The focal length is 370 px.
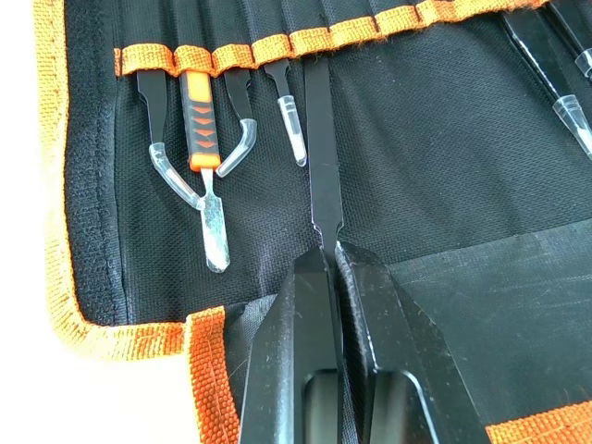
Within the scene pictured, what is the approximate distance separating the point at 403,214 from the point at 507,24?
81mm

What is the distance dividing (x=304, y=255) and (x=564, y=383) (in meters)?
0.075

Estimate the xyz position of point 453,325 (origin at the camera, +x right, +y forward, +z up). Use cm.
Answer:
(4.3, 9.9, -2.9)

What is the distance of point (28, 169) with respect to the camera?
11.0cm

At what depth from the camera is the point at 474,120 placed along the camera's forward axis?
0.387 ft

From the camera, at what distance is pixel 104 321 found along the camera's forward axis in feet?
0.320

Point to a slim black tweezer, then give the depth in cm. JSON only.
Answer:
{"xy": [320, 156], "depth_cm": 11.3}

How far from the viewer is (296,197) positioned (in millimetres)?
111

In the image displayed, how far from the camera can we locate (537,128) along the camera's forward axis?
0.117 m

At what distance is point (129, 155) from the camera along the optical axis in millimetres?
111

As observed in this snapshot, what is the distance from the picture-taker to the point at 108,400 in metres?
0.093

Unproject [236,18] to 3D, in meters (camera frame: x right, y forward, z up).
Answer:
(-0.021, 0.129, 0.072)

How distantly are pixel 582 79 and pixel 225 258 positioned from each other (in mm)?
133

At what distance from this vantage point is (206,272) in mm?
104

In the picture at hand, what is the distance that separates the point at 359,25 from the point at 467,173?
63 millimetres
